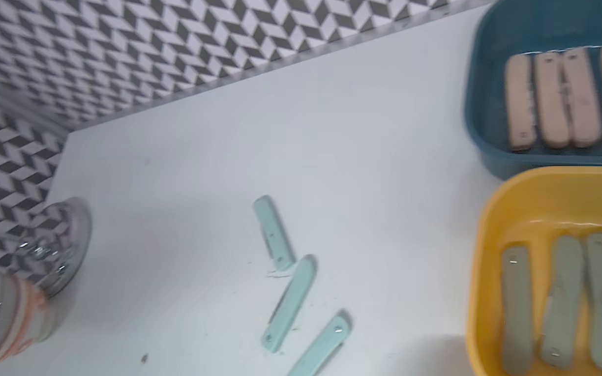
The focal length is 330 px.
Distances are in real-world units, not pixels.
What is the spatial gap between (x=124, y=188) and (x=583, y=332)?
59.0cm

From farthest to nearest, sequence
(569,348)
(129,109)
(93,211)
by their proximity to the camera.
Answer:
(129,109)
(93,211)
(569,348)

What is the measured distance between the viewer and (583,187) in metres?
0.213

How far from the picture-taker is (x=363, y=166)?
36.5cm

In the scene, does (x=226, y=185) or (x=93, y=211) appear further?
(x=93, y=211)

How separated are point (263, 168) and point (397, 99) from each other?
0.594ft

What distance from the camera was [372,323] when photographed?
29.2 centimetres

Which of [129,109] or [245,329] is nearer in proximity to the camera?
[245,329]

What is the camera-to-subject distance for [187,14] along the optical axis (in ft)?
1.648

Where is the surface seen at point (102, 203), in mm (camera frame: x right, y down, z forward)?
(-304, 27, 559)

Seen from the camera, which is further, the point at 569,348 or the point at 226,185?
the point at 226,185

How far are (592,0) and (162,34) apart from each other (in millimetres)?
523

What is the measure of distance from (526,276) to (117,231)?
0.520 metres

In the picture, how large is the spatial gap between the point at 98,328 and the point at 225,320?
199 millimetres

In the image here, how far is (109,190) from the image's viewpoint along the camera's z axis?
56.2 cm

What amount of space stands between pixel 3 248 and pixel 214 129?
47.2 cm

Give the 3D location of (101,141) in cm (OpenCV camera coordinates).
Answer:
(-34.2, -7.0, 63.8)

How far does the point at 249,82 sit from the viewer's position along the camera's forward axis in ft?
1.673

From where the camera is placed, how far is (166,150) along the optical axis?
0.535m

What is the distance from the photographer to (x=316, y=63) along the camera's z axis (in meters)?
0.461

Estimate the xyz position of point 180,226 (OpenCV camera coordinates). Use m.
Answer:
(-0.155, 0.051, 0.456)

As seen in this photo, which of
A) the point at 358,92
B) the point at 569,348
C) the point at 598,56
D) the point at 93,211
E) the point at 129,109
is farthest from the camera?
the point at 129,109

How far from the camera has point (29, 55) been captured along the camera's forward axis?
61.1 centimetres
